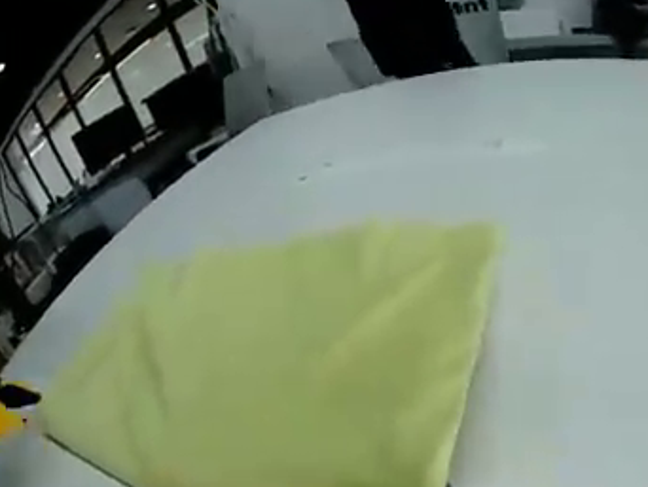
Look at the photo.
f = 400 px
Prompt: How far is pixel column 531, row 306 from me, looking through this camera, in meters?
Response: 0.18 m

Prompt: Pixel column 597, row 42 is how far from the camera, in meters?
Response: 1.38 m

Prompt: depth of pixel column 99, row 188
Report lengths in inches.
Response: 89 in

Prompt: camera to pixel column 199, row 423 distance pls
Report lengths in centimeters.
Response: 20 cm

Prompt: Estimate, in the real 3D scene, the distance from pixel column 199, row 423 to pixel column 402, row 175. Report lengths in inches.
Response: 12 in

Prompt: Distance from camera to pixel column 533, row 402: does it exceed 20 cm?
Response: no

